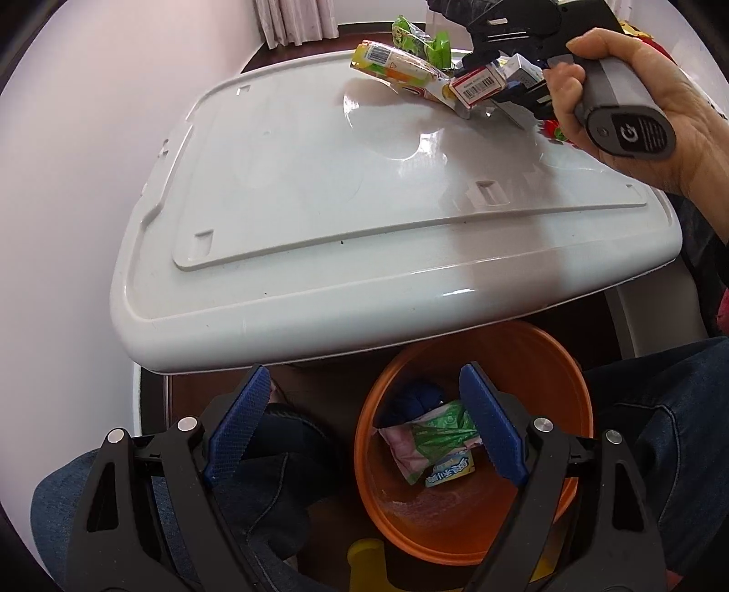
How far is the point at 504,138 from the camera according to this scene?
228mm

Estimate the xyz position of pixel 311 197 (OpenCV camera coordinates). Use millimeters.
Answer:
(-39, -73, 197)

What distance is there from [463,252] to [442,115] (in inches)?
6.99

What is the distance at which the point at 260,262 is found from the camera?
0.176m

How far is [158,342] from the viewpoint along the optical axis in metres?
0.149

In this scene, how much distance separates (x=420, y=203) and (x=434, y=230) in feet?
0.083

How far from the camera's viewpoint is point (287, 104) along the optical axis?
263 mm

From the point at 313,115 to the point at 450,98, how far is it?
0.473ft

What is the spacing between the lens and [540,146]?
0.225m

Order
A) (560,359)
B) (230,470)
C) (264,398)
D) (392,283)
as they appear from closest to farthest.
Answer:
(230,470) → (264,398) → (392,283) → (560,359)

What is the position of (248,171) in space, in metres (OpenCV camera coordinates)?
(-0.101, -0.109, 0.215)

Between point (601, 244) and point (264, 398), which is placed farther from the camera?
point (601, 244)

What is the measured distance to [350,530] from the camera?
366 millimetres

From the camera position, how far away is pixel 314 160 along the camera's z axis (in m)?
0.216

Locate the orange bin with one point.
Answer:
(538, 359)

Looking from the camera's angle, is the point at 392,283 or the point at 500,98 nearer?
the point at 392,283

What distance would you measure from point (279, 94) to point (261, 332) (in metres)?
0.307

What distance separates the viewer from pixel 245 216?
19.3 centimetres
